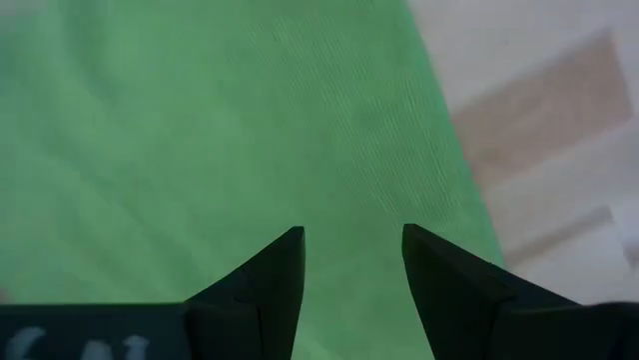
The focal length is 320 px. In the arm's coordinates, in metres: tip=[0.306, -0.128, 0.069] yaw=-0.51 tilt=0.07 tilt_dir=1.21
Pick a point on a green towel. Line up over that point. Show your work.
Green towel: at (216, 121)
Spot straight below the gripper: (342, 180)
Offset right in the image ≈ -0.069 m
Offset up in the image ≈ 0.034 m
Image right, in the arm's axes = (cos(yaw), sin(yaw)) = (cos(-0.51), sin(-0.51)) = (0.873, -0.488)
Image up, in the arm's axes = (-sin(yaw), cos(yaw)) = (0.488, 0.873)
Move = offset right × image right + offset up × image up = -0.069 × (0.873, -0.488) + 0.034 × (0.488, 0.873) = (-0.044, 0.063) m
Target = tip + move = (0.306, -0.128) + (-0.044, 0.063) = (0.262, -0.065) m
Length of the move = √((-0.044)² + 0.063²) = 0.077 m
Lined up before moving (within 0.02 m)? 0.077 ≥ 0.02, so no
